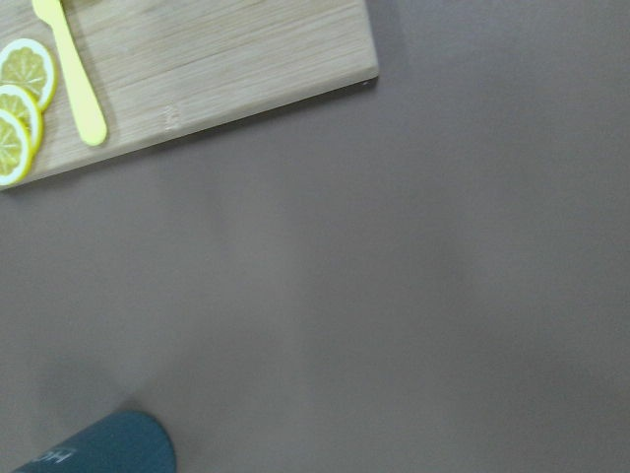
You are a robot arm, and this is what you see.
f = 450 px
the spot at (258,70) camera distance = 30.0 cm
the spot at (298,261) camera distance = 31.9 cm
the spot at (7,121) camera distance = 34.4 cm
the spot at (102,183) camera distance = 35.6 cm
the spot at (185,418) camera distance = 35.0 cm
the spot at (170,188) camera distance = 34.1 cm
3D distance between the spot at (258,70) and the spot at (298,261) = 13.1 cm
